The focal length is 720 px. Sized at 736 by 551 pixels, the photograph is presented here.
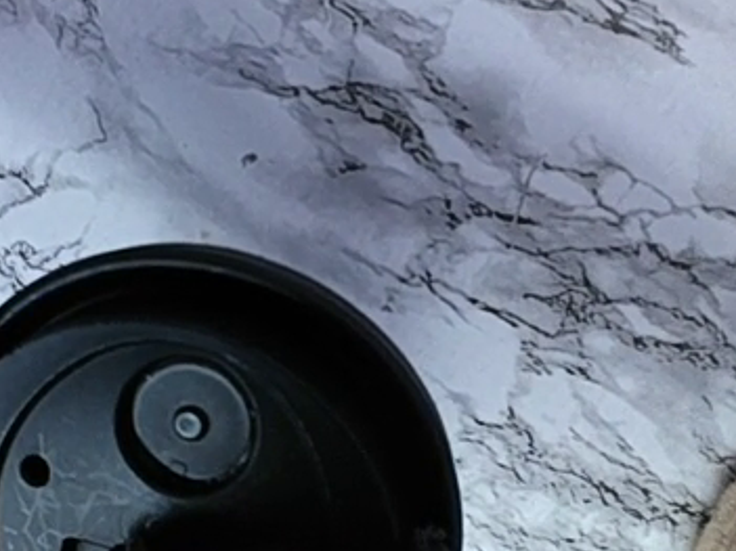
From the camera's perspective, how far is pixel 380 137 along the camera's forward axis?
21.9 centimetres

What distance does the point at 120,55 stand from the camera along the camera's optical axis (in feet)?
0.75

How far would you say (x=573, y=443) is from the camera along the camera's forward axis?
0.21 metres

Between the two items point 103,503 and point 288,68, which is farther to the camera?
point 288,68

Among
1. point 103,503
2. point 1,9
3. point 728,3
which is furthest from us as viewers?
point 1,9

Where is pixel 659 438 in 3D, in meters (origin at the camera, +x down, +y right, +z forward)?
(0.051, 0.090, 0.207)

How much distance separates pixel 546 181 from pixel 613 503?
100 millimetres

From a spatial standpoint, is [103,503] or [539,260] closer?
[103,503]

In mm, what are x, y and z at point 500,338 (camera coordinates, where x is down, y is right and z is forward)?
(19, 39, 213)

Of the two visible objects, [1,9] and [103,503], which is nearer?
[103,503]

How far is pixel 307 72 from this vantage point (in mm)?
222

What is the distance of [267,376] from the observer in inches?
3.62

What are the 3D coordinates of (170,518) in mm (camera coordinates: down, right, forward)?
(33, -26, 92)

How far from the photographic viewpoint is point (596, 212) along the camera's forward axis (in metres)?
0.21

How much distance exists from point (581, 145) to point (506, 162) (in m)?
0.02

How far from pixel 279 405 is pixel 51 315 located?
41mm

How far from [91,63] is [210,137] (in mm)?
53

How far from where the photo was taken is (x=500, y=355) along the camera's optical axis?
0.699ft

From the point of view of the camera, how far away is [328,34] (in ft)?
0.73

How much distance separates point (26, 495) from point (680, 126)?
0.669ft

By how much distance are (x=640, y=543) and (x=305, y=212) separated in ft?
0.48

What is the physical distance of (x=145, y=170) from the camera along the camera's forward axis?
8.84 inches

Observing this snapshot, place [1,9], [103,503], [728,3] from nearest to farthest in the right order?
1. [103,503]
2. [728,3]
3. [1,9]
